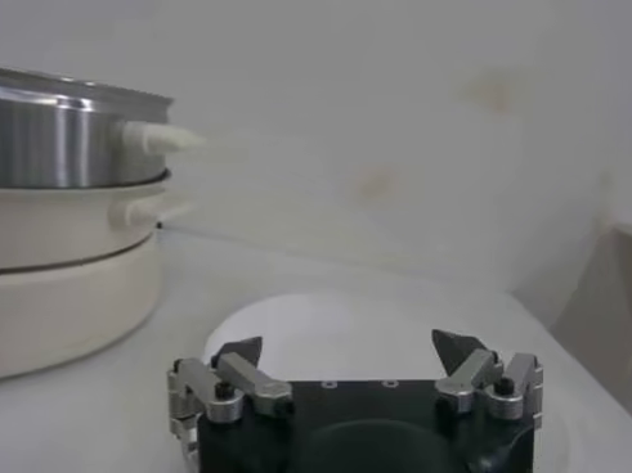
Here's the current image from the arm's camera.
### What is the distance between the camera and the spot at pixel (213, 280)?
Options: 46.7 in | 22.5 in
22.5 in

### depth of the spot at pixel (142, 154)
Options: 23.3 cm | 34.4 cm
34.4 cm

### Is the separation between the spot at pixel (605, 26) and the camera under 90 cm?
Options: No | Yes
Yes

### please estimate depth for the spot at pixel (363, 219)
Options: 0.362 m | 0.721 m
0.721 m

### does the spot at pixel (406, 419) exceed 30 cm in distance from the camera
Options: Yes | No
No

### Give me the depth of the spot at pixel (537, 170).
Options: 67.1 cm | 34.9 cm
67.1 cm

